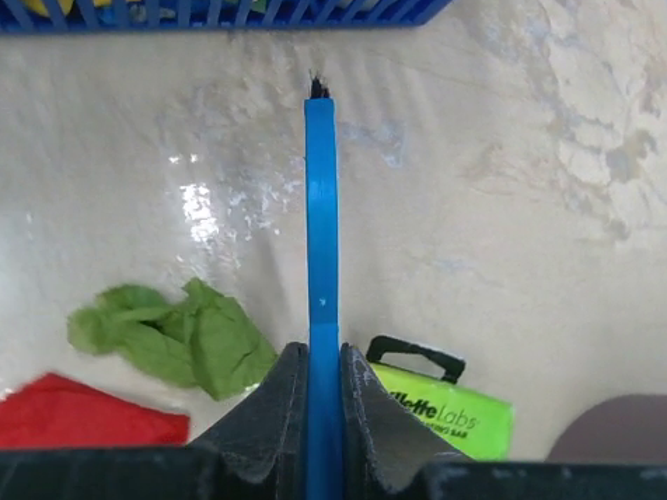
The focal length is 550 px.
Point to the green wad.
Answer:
(173, 338)

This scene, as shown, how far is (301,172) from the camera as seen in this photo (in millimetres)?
318

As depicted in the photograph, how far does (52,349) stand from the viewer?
27.0 cm

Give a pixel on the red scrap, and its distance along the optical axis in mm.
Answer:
[69, 419], 263 mm

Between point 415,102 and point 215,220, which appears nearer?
point 215,220

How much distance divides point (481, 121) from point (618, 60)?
12.3 centimetres

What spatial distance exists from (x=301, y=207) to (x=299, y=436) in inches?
9.30

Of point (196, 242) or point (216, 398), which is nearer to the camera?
point (216, 398)

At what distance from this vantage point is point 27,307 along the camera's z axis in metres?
0.270

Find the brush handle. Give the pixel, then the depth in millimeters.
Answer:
(320, 210), 132 millimeters

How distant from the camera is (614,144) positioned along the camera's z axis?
1.250 feet

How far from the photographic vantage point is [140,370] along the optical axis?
0.279 metres

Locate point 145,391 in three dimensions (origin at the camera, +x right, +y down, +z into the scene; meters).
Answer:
(-0.097, 0.073, 0.278)

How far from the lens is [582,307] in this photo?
13.94 inches

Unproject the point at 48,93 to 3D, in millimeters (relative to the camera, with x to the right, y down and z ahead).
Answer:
(-148, -81, 290)

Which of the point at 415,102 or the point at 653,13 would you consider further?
the point at 653,13

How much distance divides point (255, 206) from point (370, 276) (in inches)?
3.01

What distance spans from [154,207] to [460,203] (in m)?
0.179

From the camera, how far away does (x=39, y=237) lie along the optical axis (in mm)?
277

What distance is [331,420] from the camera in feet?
0.374
